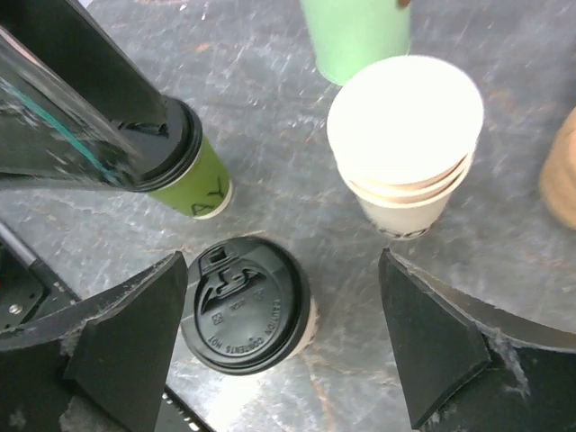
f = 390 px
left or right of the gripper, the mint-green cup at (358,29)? right
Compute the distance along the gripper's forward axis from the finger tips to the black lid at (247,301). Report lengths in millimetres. approximately 31 mm
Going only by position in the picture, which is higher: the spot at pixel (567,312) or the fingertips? the fingertips
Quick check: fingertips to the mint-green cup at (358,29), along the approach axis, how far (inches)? approximately 11.0 in
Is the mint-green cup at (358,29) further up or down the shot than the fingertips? up
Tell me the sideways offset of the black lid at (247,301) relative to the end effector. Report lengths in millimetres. left: 23 mm
